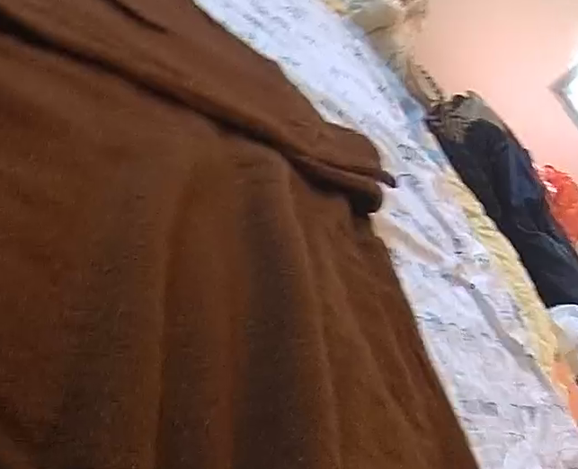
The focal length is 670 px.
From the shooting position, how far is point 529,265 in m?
1.321

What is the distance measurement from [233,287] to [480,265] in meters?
0.509

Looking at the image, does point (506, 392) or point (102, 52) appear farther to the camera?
point (506, 392)

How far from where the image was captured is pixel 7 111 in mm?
221

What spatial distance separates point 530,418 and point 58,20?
48.0 centimetres

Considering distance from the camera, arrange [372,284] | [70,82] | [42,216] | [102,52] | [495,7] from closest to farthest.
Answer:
1. [42,216]
2. [70,82]
3. [102,52]
4. [372,284]
5. [495,7]

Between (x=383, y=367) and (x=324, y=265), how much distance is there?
62 millimetres

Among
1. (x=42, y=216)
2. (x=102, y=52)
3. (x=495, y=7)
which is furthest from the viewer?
(x=495, y=7)

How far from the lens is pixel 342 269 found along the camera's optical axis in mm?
388

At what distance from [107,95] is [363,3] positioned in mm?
1003

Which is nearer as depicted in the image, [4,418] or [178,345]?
[4,418]

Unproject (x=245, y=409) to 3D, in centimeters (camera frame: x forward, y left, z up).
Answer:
(21.6, 1.4, -5.7)

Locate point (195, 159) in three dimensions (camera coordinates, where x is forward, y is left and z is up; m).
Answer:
(0.313, 0.042, 0.035)

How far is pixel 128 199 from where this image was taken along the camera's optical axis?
0.238 metres

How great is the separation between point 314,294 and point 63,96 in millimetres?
131

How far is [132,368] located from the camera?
0.170m

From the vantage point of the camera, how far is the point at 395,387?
351 millimetres

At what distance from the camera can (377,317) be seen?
15.21 inches

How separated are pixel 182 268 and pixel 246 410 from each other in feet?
0.180

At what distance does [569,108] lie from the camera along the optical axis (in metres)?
2.439

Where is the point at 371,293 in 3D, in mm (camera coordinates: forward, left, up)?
(400, -50, -33)

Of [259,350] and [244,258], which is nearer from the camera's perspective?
[259,350]

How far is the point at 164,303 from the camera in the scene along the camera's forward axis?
0.203 m
